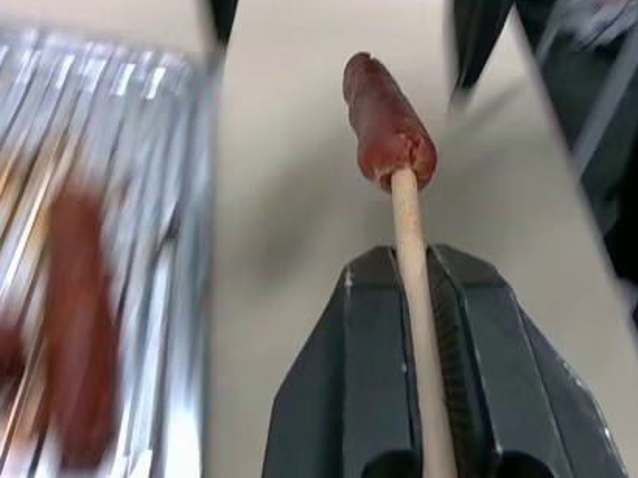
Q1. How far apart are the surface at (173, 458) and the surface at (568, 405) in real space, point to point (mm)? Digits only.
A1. 102

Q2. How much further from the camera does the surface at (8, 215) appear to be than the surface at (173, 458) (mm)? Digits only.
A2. 61

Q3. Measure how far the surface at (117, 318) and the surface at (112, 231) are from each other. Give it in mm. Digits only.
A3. 38

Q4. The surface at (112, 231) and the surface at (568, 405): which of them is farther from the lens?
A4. surface at (112, 231)

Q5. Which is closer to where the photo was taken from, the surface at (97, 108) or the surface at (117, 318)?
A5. surface at (117, 318)

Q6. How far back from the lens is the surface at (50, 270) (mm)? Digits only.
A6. 172

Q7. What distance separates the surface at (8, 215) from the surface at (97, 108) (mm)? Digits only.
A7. 71

